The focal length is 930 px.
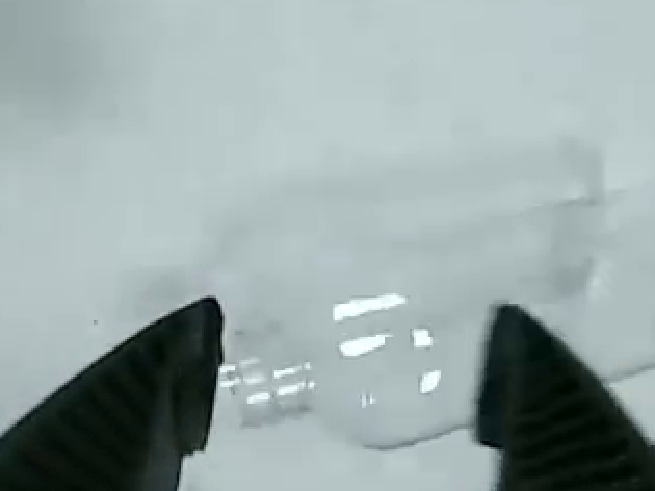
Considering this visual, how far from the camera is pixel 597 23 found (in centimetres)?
23.4

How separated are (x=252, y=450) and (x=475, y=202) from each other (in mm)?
82

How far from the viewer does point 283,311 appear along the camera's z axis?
21.7 cm

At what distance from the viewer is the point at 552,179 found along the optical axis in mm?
246

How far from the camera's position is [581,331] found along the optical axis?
0.895 feet

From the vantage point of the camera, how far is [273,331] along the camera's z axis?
0.714ft

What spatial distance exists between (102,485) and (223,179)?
0.338 ft

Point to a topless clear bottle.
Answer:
[558, 290]

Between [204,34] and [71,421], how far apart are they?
3.79 inches

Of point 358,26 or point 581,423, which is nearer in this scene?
point 581,423

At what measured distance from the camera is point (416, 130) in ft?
0.709

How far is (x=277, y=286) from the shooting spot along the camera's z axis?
214 millimetres

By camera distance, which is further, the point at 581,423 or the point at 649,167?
the point at 649,167

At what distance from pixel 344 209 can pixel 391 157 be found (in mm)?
16

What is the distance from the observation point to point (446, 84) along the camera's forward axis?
217mm

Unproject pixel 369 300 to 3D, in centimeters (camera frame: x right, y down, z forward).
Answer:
(1.0, 1.3, 22.8)

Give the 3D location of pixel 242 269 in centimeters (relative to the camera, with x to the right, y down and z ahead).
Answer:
(-1.9, 0.5, 20.7)

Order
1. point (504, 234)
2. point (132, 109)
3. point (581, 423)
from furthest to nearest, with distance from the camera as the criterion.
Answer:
point (504, 234), point (132, 109), point (581, 423)
